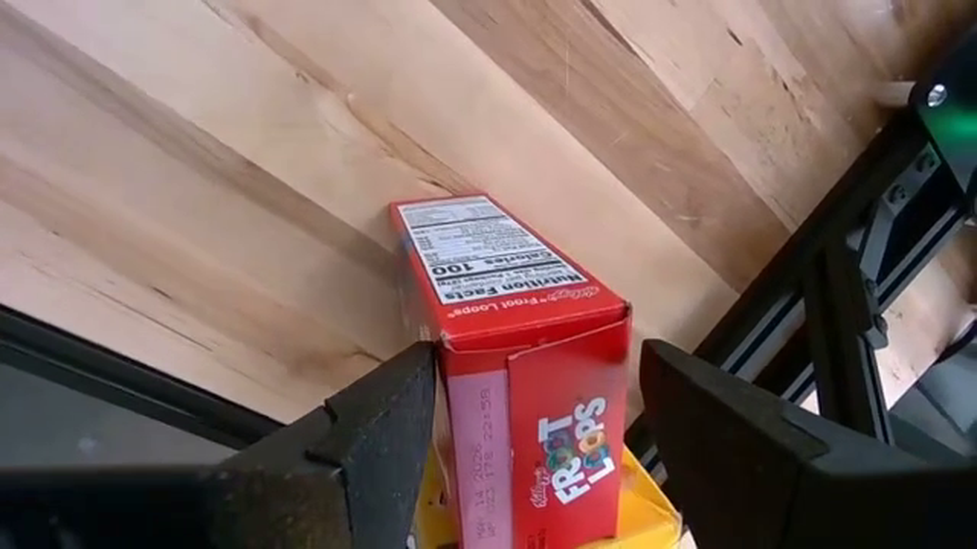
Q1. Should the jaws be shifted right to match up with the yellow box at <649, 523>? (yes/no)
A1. Yes.

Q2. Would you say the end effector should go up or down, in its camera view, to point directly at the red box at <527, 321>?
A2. Up.

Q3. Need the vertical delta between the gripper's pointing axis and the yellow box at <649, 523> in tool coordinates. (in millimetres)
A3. Down: 53 millimetres.

